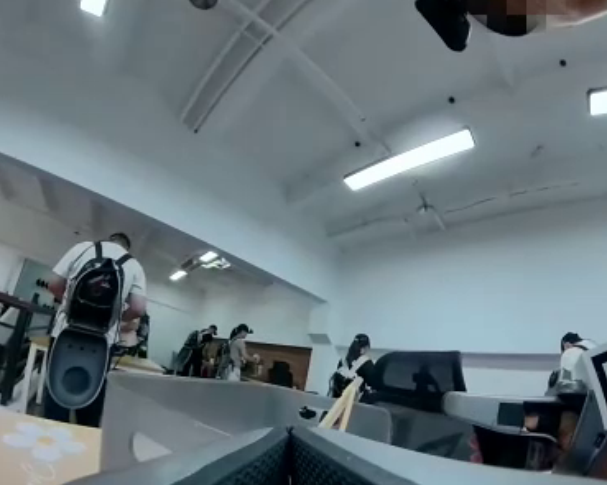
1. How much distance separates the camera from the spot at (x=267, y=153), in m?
3.37m.
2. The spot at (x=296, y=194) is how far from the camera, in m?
Roughly 3.71m.
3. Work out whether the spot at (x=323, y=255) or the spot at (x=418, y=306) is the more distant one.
The spot at (x=323, y=255) is further.
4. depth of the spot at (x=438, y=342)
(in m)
The spot at (x=438, y=342) sits about 2.74m away.
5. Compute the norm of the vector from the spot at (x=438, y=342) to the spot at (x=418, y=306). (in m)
Approximately 0.56m.
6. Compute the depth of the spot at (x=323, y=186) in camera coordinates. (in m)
About 3.41m from the camera.
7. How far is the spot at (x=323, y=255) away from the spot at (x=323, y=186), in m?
Around 1.21m, point to point.
